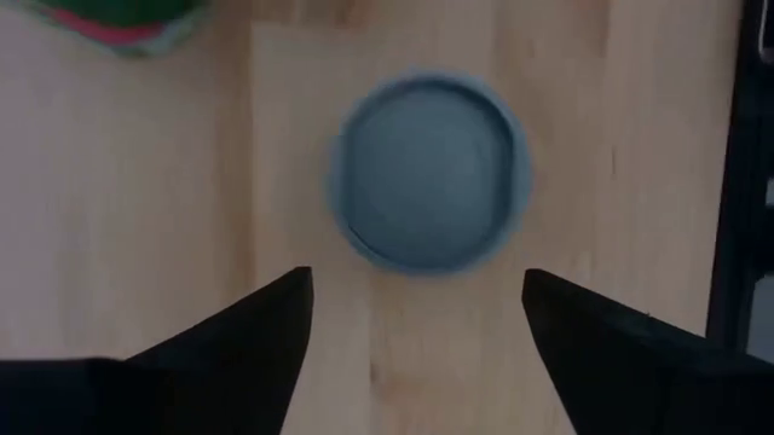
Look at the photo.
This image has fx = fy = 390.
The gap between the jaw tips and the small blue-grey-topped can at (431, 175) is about 0.039 m.
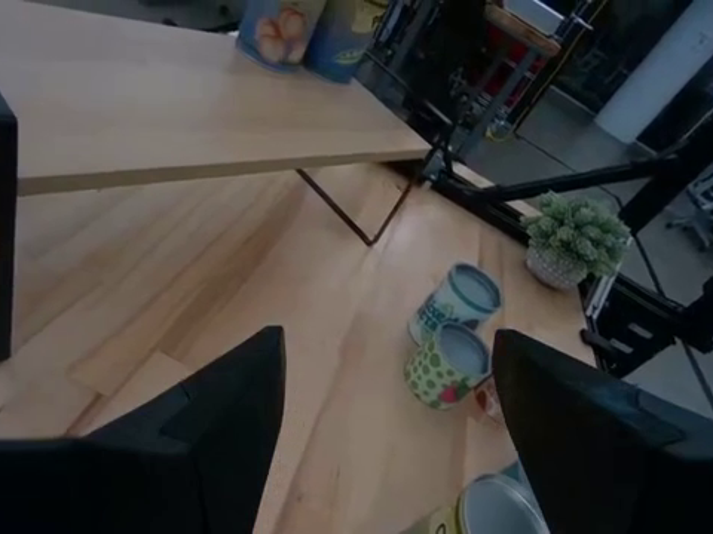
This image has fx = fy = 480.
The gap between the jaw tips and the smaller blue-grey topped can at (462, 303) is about 0.368 m.
